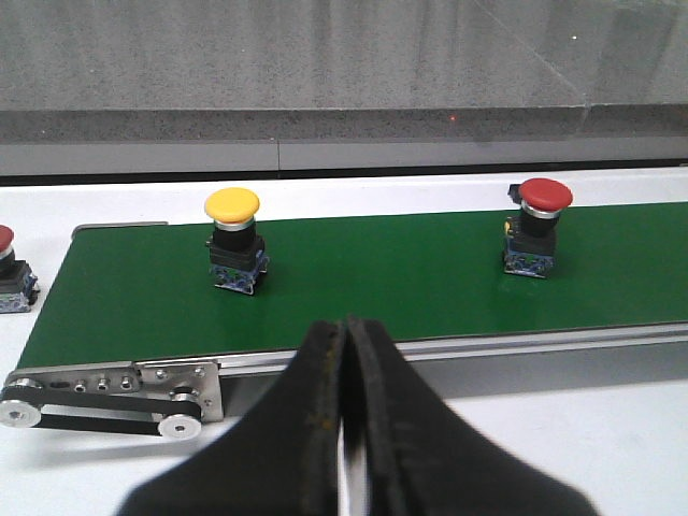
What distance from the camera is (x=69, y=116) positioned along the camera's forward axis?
0.577 meters

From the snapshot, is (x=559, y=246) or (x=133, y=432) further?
(x=559, y=246)

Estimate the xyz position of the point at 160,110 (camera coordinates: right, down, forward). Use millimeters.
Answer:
(-202, -136, 582)

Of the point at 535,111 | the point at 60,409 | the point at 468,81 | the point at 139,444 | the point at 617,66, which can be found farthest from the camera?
the point at 617,66

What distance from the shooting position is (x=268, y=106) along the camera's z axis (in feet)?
1.960

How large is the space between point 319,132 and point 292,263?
239 millimetres

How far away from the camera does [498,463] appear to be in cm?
6.5

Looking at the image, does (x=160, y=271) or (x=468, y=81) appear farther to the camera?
(x=468, y=81)

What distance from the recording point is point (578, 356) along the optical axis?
0.450m

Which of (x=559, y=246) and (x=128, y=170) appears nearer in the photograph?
(x=559, y=246)

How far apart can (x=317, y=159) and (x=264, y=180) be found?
0.071 meters

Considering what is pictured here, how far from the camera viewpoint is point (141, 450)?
1.220 ft

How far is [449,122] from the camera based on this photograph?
2.057 ft

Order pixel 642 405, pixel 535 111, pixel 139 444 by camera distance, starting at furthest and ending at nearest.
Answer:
pixel 535 111 → pixel 642 405 → pixel 139 444

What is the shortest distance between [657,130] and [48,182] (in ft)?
2.449

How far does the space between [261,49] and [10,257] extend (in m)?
0.442

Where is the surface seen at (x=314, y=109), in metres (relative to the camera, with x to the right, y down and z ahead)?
(-0.035, -0.142, 0.598)

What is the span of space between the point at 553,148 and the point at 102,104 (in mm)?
541

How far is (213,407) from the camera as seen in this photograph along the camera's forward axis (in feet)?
1.247

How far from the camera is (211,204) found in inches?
14.44

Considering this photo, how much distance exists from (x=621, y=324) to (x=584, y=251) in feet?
0.270

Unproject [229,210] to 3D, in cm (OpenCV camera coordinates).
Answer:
(-7.9, -1.6, 36.3)

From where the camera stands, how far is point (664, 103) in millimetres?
643
